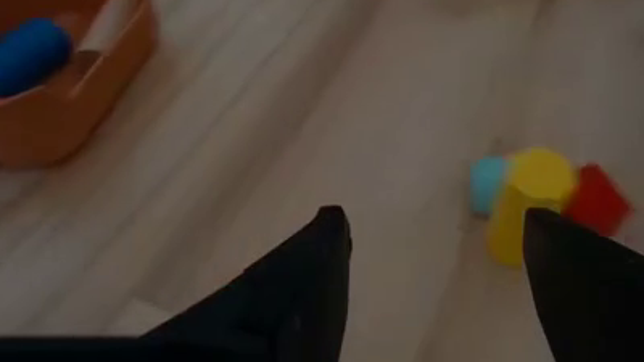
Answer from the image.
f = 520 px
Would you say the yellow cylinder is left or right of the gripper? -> With respect to the fingers, the yellow cylinder is located on the right.
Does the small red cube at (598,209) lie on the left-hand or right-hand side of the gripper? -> To line up with the small red cube at (598,209), the gripper must shift right.
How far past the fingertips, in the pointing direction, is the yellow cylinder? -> To be level with the yellow cylinder, the gripper must still advance 101 millimetres.
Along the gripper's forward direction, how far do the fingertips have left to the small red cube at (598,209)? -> Looking down the gripper's axis, the fingertips are behind the small red cube at (598,209) by 121 millimetres.
